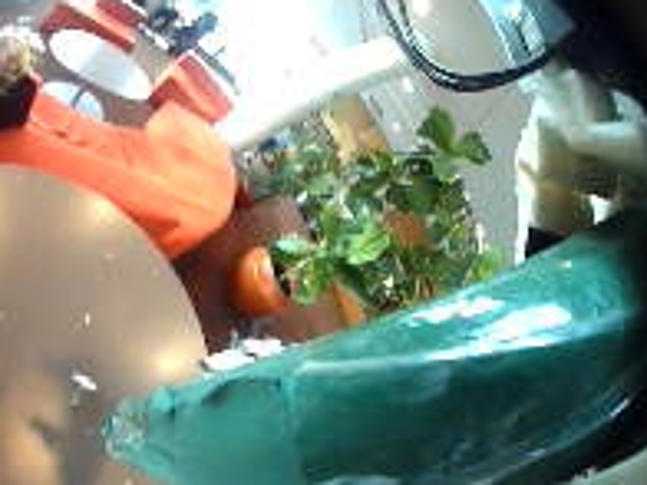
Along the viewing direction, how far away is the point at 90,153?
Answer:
66.0 cm from the camera.
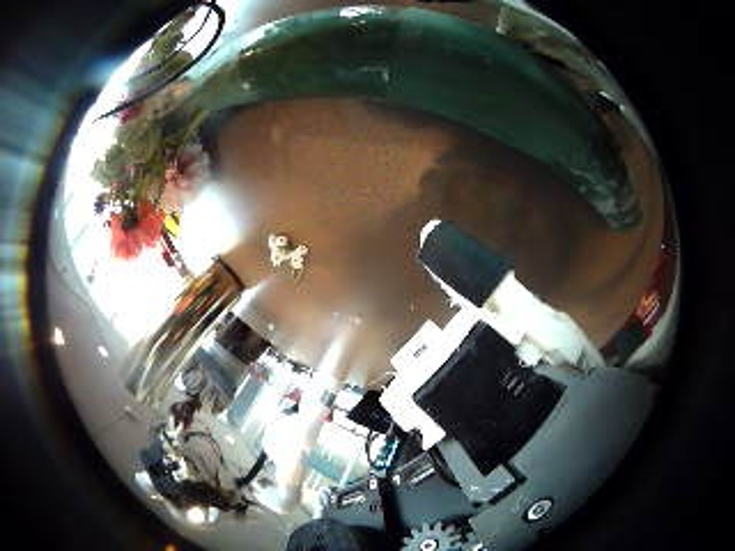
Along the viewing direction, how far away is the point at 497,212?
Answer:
6.7 cm from the camera.
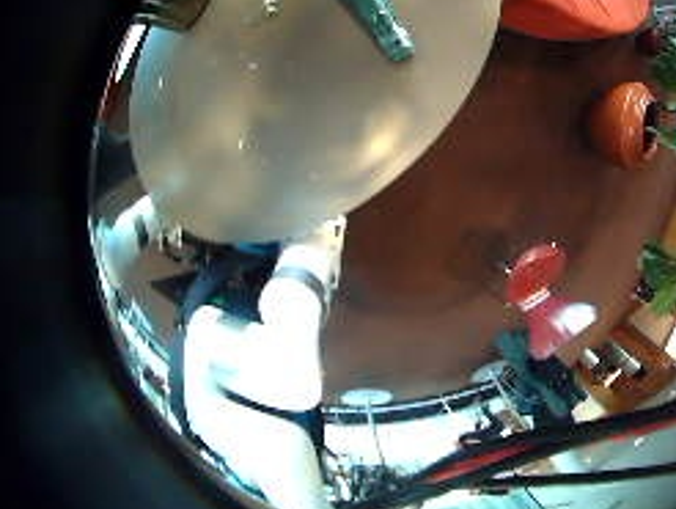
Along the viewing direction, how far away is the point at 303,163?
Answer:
32.4 cm from the camera.
